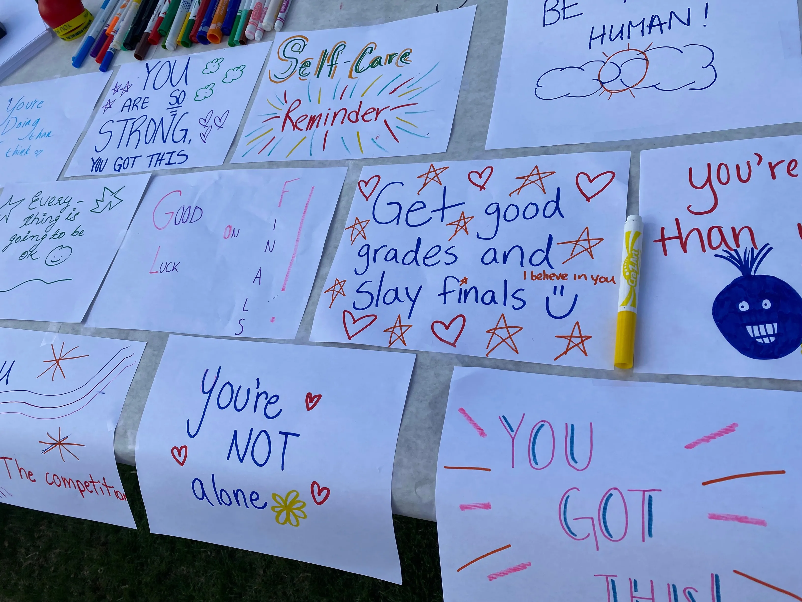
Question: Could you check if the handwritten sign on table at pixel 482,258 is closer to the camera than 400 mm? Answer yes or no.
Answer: no

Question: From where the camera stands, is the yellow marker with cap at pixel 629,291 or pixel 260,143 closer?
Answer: the yellow marker with cap at pixel 629,291

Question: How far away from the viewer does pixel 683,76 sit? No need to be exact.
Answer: 701 mm

